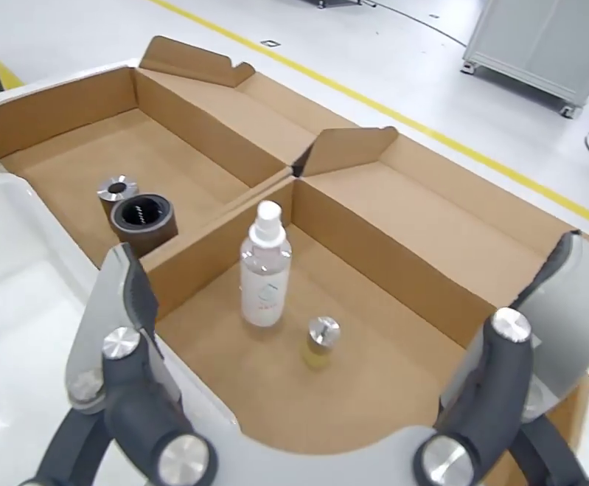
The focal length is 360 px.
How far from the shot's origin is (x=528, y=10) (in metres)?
1.837

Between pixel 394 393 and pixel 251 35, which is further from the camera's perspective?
pixel 251 35

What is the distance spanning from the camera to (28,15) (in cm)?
227.6

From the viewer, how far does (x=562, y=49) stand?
5.990 ft

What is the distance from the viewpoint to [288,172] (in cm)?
38.4

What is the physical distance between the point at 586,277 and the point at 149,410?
10.3cm

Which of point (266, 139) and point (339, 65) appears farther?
point (339, 65)

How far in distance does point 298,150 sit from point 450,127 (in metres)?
1.639

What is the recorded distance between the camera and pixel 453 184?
0.484 meters

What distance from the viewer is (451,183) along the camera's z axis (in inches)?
19.07

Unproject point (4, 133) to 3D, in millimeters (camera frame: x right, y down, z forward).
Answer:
(-354, -132, 439)

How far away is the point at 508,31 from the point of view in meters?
1.972

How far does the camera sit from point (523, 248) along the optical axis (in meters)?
0.426

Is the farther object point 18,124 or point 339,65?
point 339,65

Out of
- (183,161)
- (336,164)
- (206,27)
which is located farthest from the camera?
(206,27)

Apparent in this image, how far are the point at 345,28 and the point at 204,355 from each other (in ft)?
9.974

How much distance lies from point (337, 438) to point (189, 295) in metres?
0.184

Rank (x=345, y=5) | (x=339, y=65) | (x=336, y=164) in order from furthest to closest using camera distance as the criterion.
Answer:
(x=345, y=5)
(x=339, y=65)
(x=336, y=164)

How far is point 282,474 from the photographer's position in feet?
0.193

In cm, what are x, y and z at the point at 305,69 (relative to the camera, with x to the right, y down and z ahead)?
(5.0, -104.9, 207.5)

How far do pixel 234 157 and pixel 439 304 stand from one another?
29.7cm

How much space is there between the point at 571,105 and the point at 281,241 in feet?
8.572

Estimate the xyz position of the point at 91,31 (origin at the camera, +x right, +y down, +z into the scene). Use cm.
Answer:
(-127.4, -131.6, 218.4)
